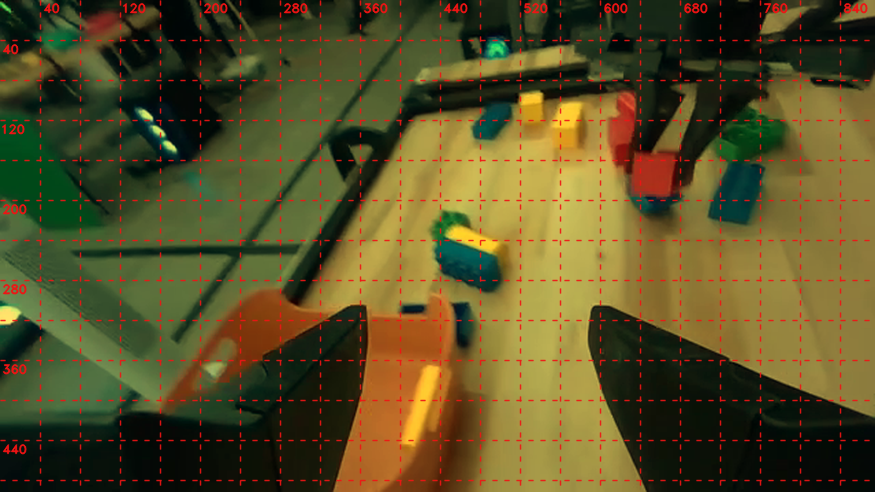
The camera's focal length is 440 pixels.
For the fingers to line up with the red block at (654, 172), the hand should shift 0.148 metres right.
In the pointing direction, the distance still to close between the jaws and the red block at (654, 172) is 0.234 metres.
